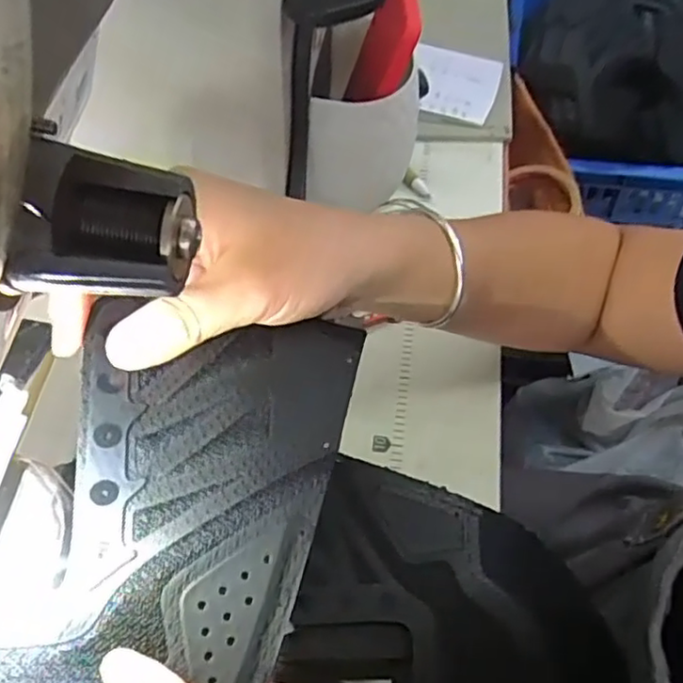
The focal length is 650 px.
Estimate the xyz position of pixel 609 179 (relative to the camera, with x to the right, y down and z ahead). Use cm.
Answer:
(31.5, -19.0, 77.2)

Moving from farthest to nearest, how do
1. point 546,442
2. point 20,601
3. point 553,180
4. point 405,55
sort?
point 546,442, point 553,180, point 405,55, point 20,601

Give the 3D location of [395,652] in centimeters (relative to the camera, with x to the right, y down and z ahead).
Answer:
(2.6, 14.7, 30.1)

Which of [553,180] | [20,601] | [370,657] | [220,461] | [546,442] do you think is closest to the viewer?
[20,601]

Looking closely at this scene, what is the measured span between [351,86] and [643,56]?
1.482ft

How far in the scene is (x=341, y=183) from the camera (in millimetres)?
444

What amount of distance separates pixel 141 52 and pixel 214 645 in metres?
0.28

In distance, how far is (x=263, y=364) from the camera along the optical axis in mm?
238

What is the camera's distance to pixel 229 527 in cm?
20.0

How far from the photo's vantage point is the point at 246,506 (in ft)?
0.67

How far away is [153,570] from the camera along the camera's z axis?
0.19m

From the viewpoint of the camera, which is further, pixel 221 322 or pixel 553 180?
pixel 553 180

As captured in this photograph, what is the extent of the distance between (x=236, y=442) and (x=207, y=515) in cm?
2.7

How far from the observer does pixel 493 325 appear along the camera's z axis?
0.36 meters

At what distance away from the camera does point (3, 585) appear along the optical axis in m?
0.19

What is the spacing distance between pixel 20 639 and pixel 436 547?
20.3 cm

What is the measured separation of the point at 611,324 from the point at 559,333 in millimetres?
33

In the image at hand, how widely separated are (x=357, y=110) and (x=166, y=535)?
0.28 m

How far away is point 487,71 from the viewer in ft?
1.95

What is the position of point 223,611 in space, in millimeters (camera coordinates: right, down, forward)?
(-35, 79, 189)

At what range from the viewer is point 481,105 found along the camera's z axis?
0.58m

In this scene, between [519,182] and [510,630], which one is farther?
[519,182]

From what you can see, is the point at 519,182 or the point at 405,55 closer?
the point at 405,55
